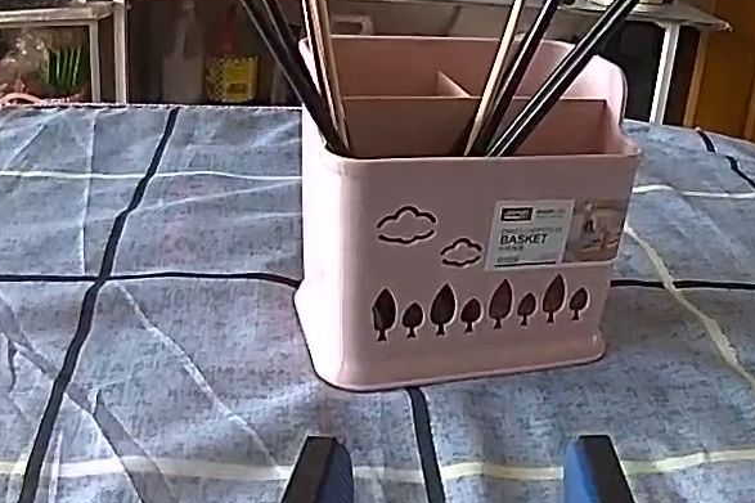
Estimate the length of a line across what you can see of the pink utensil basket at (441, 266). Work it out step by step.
Physical size ≈ 17.2 cm
Edge pixels: (461, 377), (474, 39)
Size in pixels = √((474 - 461)² + (377 - 39)²) = 338 px
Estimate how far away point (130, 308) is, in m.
0.382
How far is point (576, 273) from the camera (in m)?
0.373
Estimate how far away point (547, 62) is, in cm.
41.3
